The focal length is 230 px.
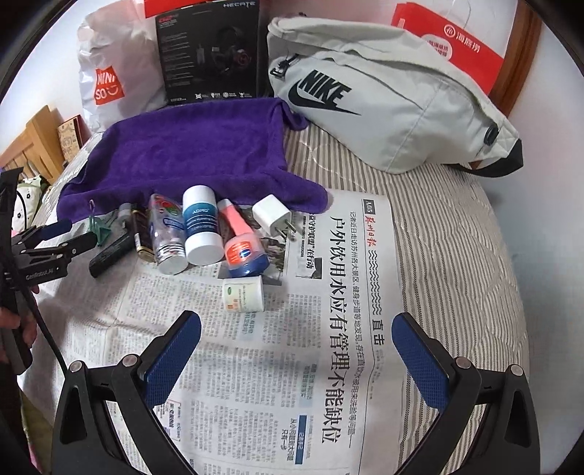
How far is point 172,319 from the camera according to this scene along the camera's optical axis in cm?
17.0

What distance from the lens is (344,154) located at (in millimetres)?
306

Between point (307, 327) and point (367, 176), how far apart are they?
0.704ft

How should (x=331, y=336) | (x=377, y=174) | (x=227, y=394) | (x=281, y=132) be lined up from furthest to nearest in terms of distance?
(x=377, y=174)
(x=281, y=132)
(x=331, y=336)
(x=227, y=394)

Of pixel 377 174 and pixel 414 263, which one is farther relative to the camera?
pixel 377 174

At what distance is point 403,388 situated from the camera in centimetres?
15.5

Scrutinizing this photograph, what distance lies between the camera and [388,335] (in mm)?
178

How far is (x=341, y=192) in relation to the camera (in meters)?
0.252

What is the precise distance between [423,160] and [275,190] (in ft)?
0.750

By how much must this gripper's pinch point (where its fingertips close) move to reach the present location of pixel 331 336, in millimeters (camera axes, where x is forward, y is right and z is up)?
(46, 27, -36)

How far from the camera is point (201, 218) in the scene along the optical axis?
0.617ft

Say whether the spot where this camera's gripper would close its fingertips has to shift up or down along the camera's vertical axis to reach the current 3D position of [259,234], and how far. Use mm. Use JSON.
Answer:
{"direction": "up", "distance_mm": 51}

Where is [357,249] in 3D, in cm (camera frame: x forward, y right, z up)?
(22.0, 6.1, -0.1)

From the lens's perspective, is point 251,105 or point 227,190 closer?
point 227,190

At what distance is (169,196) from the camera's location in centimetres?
21.1

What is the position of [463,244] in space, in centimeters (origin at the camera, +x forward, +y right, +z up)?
(24.6, 22.8, 0.5)

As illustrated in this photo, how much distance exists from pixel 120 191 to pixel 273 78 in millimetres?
323

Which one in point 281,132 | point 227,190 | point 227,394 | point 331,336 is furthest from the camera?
point 281,132

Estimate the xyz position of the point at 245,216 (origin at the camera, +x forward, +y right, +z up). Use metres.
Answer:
(0.233, -0.055, 0.034)

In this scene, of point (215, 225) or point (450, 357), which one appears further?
point (215, 225)

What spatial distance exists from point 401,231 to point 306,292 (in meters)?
0.136

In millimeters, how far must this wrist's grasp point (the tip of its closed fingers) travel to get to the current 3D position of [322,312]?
65

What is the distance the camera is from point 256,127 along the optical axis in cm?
31.3

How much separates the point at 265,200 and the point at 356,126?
169 mm

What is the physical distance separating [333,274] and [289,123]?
255 millimetres

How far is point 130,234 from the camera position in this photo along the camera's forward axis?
19.8 cm

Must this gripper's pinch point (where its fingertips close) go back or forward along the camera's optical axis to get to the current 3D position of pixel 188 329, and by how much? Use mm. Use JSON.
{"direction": "back", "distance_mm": 37}
